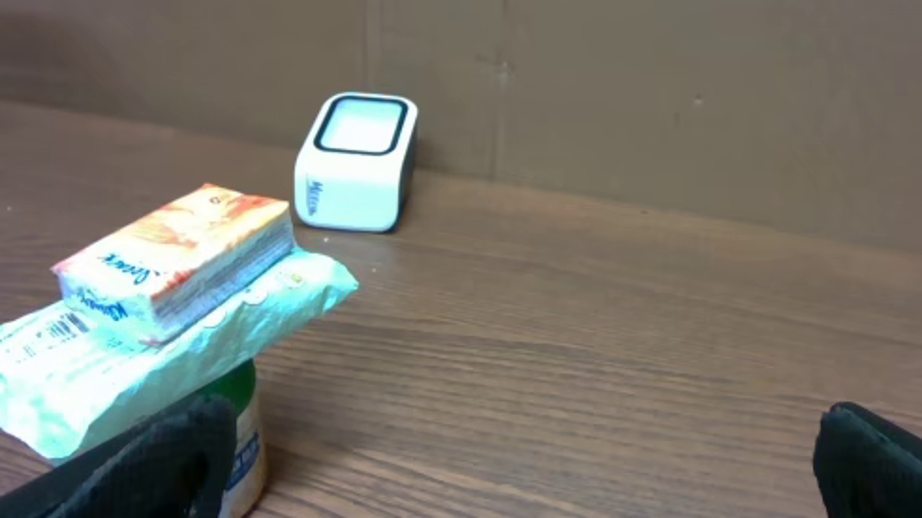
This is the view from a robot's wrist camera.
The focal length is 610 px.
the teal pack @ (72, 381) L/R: left
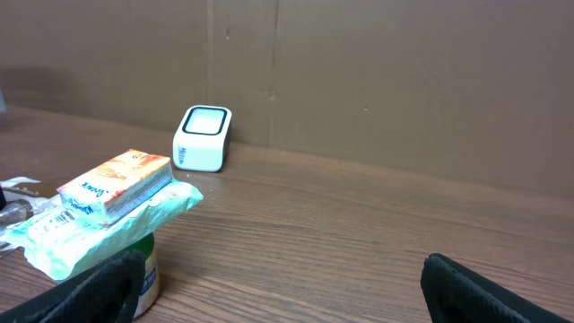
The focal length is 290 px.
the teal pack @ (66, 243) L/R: left
